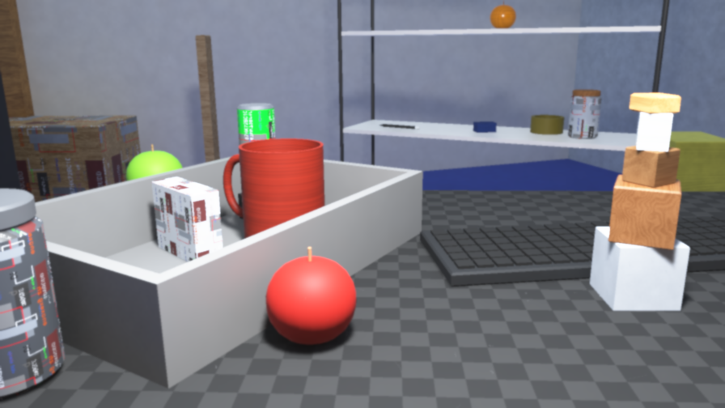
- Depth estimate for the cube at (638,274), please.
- 0.483 m
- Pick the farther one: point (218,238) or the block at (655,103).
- Point (218,238)
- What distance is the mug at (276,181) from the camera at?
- 0.596 m
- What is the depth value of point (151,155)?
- 0.814 m
